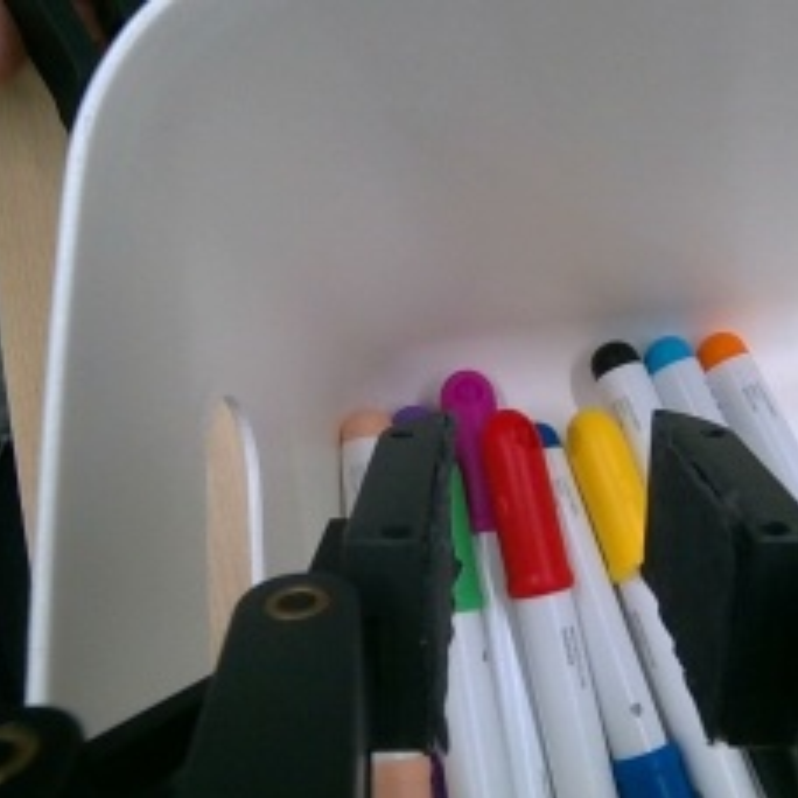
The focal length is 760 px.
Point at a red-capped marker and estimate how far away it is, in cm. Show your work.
Pixel: (537, 572)
Endpoints: (519, 631), (574, 620)
Size in pixels = sqrt((574 - 519)**2 + (631 - 620)**2) = 56 px
Real size ~ 1.5 cm
Depth = focal length * real size / size in pixels = 760 * 1.5 / 56 = 20.4 cm
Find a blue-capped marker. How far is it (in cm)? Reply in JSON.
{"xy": [656, 796], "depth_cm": 18.2}
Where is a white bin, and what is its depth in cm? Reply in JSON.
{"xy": [404, 190], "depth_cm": 14.6}
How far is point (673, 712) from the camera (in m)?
0.188
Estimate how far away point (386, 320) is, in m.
0.189
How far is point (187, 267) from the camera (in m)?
0.115
